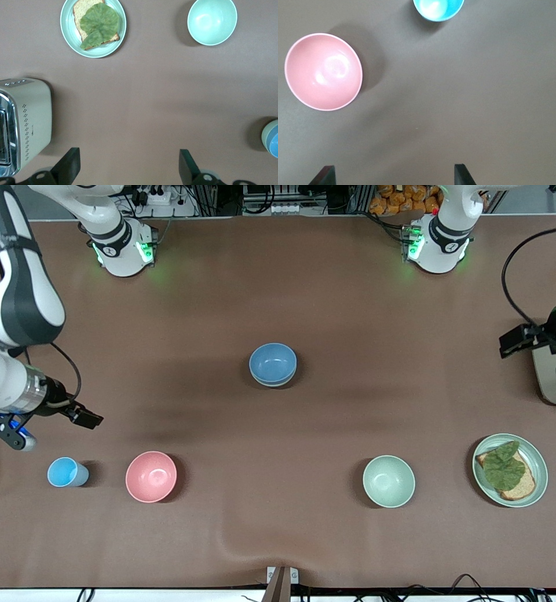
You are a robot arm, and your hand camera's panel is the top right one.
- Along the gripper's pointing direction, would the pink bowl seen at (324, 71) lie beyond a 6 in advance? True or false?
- True.
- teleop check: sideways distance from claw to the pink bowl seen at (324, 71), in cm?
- 15.1 cm to the left.
